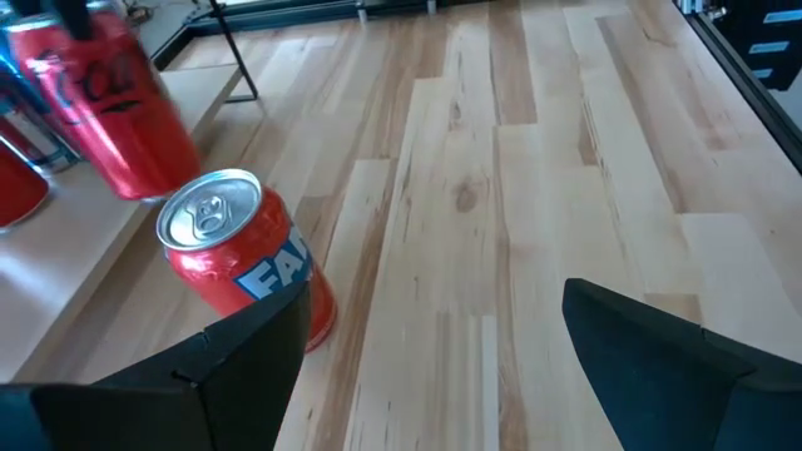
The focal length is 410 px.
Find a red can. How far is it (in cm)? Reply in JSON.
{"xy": [107, 99], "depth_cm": 24.7}
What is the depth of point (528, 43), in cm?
50.6
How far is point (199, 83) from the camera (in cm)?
47.5
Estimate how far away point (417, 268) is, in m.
0.309
